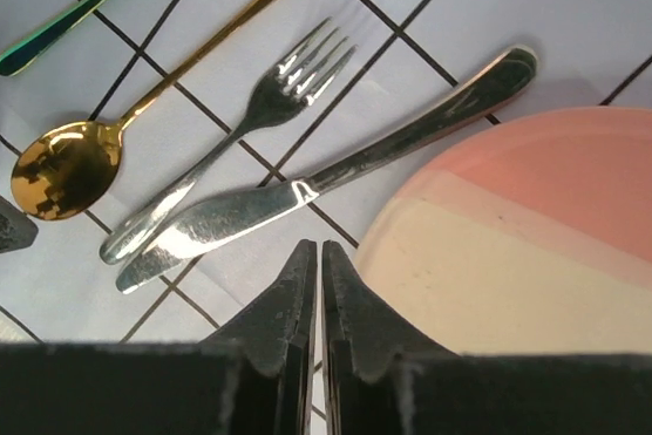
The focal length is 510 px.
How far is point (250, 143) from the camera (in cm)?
23.3
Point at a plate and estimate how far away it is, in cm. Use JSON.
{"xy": [604, 231], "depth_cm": 21.2}
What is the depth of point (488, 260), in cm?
22.3
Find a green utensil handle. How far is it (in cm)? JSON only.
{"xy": [28, 49], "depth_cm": 23.5}
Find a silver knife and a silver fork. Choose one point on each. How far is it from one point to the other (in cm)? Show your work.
Silver knife: pixel (228, 215), depth ≈ 24.1 cm
Silver fork: pixel (290, 86), depth ≈ 22.3 cm
Difference across the image ≈ 6.5 cm
Depth difference = 24.1 − 22.3 = 1.8 cm
Total distance = √(difference across the image² + depth difference²) = √(6.5² + 1.8²) = 6.7 cm
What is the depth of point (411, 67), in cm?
21.4
